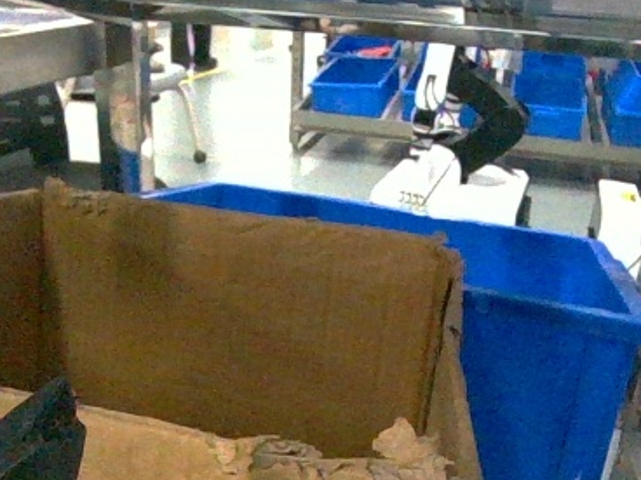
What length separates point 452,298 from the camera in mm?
434

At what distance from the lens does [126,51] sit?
899mm

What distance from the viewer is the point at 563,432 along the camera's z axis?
0.538 m

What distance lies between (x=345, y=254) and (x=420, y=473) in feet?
1.065

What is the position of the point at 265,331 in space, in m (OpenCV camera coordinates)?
(-0.040, 0.067, 0.508)

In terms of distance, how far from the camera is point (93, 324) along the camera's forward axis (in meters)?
0.541

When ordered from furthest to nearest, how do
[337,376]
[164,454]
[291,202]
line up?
[291,202] → [337,376] → [164,454]

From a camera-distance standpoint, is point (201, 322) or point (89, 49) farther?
point (89, 49)

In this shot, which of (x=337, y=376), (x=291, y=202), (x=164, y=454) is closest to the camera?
(x=164, y=454)

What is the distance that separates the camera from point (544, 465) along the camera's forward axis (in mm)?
549

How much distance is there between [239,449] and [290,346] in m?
0.338

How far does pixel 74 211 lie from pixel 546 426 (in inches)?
15.69

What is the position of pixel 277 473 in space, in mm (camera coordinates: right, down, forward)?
(-10, 57, 169)

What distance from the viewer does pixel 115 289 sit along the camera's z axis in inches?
20.92

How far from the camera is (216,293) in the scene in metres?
0.510

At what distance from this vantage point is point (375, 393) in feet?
1.660

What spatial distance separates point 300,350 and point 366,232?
0.099m

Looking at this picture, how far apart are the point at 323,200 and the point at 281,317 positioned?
345mm

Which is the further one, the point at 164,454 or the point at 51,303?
the point at 51,303

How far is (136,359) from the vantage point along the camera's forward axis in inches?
21.45

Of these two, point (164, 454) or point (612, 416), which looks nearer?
point (164, 454)

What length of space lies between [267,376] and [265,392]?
14 millimetres

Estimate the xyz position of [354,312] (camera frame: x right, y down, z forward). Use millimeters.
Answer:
(23, 50, 487)
